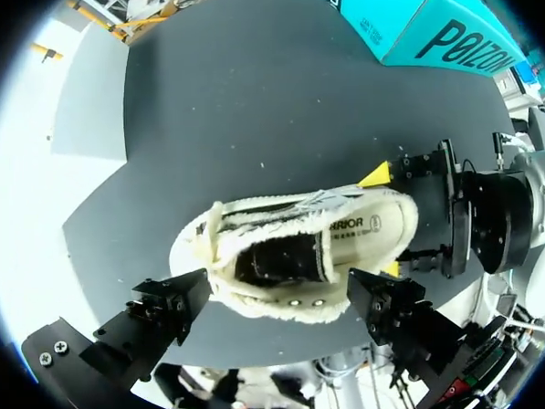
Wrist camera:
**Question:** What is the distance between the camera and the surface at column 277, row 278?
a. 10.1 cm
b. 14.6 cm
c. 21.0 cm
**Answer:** b. 14.6 cm

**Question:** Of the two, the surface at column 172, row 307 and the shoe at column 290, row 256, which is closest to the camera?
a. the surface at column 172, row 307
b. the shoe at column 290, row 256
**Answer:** a. the surface at column 172, row 307

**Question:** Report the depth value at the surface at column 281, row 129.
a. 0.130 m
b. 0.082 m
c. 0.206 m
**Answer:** c. 0.206 m

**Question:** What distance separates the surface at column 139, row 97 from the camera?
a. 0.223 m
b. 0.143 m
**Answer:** a. 0.223 m

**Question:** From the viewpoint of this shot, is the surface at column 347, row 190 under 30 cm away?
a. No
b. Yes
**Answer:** b. Yes

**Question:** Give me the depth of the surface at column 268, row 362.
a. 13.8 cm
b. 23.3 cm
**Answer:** b. 23.3 cm

